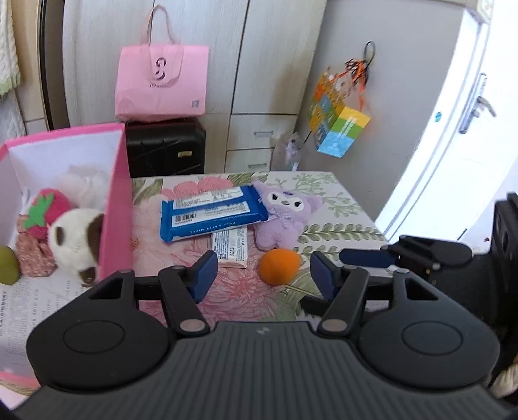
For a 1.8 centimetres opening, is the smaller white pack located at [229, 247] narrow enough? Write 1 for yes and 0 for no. 0
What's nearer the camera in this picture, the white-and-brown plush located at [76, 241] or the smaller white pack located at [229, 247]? The white-and-brown plush is closer to the camera.
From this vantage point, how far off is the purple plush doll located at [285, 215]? Roughly 30.2 centimetres from the viewpoint.
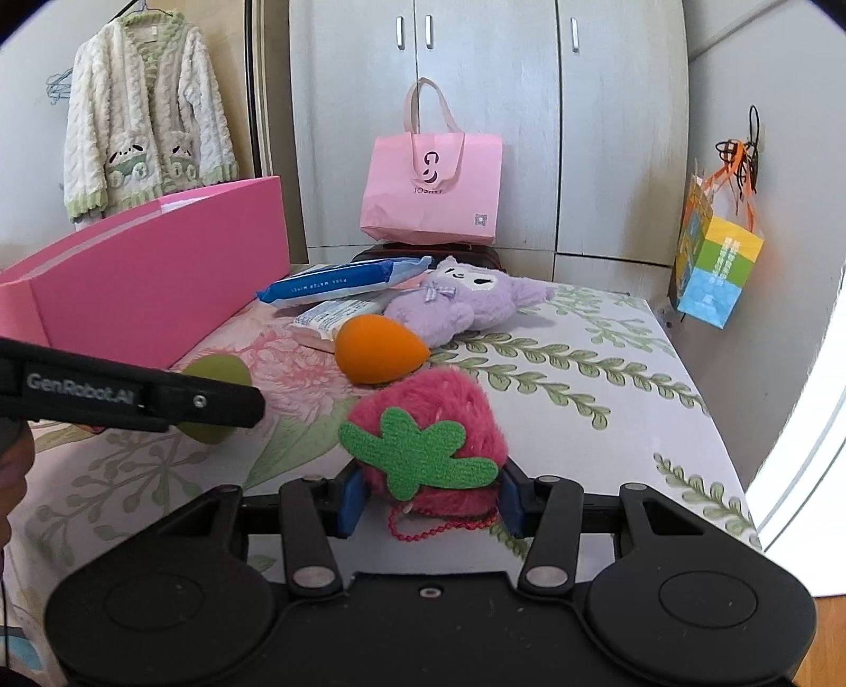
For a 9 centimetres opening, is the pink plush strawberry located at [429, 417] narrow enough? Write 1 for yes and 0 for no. 1
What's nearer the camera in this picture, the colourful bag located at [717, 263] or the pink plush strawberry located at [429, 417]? The pink plush strawberry is closer to the camera.
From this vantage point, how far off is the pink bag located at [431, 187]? Roughly 81.6 centimetres from the viewpoint.
